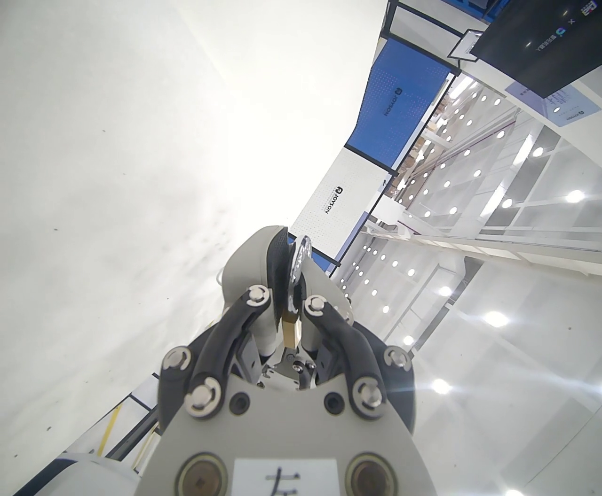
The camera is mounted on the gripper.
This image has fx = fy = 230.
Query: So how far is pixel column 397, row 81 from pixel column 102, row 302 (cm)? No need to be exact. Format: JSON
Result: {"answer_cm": 310}
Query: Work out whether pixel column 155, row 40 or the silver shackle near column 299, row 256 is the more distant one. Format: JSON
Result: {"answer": "silver shackle near column 299, row 256"}
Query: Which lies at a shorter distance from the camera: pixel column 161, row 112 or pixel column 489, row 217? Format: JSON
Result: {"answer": "pixel column 161, row 112"}
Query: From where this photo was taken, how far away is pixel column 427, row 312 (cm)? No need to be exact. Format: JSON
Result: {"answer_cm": 469}
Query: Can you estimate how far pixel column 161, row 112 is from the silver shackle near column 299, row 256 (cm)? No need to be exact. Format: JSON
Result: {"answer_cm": 9}
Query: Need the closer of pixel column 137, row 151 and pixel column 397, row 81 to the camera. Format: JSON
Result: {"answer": "pixel column 137, row 151"}
